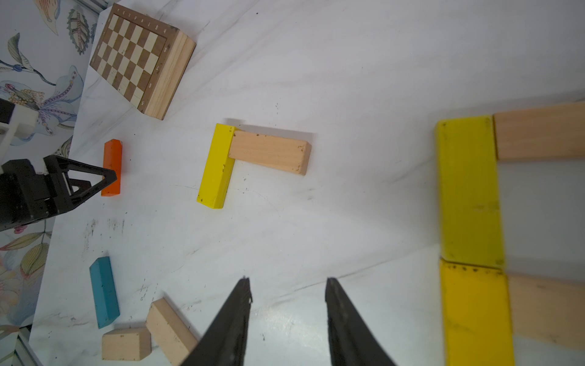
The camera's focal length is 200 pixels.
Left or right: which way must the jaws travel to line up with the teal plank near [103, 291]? left
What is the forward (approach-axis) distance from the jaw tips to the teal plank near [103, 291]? 13.1 cm
